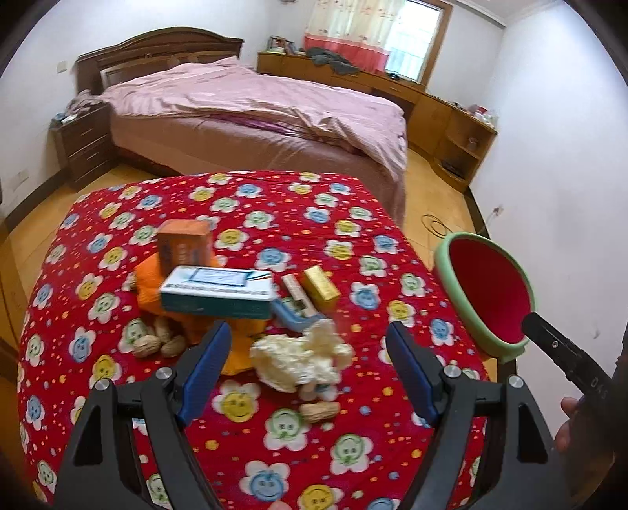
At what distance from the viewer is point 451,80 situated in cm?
213.5

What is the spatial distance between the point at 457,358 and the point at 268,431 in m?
0.219

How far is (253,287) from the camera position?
0.184 m

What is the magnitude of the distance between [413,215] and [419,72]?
100.89 inches

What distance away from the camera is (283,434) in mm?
154

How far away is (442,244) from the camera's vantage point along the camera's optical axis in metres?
0.351

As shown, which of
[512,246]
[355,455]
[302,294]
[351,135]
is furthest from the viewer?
[512,246]

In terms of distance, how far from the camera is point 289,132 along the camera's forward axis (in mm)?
858

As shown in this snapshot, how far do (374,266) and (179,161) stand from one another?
1.191 metres

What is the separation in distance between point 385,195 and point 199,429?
887 millimetres

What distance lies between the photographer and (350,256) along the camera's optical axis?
11.98 inches

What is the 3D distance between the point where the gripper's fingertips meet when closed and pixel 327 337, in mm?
57

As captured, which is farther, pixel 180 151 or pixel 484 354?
pixel 180 151

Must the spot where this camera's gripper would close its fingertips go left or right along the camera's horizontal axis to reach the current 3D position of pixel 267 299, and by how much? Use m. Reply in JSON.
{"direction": "left", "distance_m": 0.031}

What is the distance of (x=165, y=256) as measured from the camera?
0.193m

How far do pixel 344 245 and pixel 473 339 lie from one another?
0.742 feet

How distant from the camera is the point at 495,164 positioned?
61.27 inches

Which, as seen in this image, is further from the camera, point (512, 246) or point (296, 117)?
point (512, 246)

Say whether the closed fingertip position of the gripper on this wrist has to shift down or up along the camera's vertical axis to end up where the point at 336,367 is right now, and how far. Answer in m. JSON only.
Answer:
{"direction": "down", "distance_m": 0.054}

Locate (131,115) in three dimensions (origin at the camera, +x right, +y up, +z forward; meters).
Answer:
(-1.082, 0.866, 0.947)

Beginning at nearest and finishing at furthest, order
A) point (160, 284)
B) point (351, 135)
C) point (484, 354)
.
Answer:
point (160, 284) → point (484, 354) → point (351, 135)

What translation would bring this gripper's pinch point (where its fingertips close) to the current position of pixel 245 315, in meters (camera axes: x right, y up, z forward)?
(-0.049, -0.007, 0.042)

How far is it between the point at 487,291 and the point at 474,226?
1.676m

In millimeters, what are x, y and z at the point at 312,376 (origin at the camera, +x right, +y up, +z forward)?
(1, -88, 167)

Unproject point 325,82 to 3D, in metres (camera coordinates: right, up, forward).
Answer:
(0.185, 2.314, 2.544)

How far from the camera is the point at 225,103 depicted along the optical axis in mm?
916
